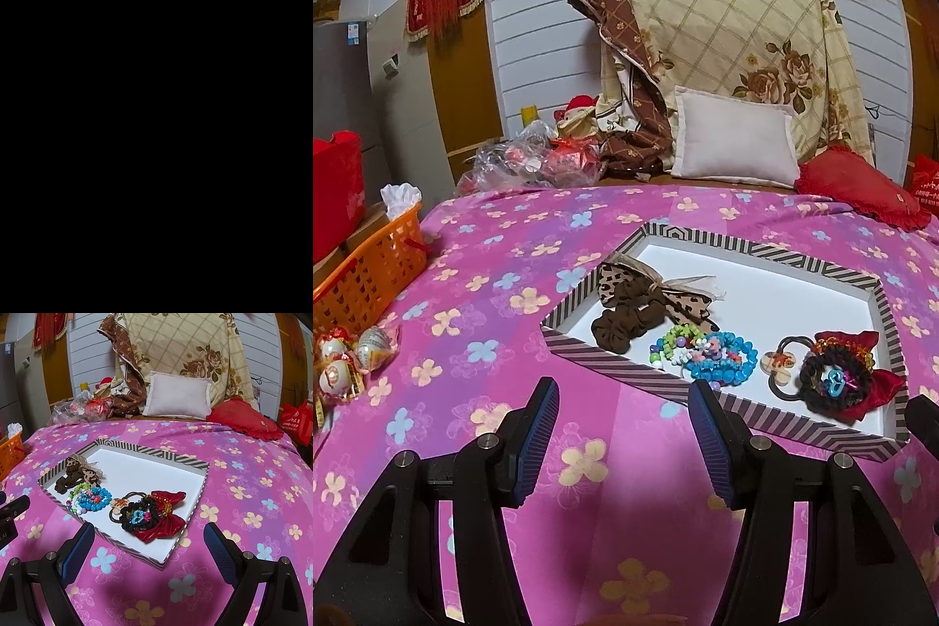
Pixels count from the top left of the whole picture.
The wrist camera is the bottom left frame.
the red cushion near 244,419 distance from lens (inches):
23
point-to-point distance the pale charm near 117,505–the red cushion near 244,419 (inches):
27
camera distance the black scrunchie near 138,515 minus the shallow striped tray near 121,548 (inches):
2
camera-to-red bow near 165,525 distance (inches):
8
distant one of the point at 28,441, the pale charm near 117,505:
point at 28,441
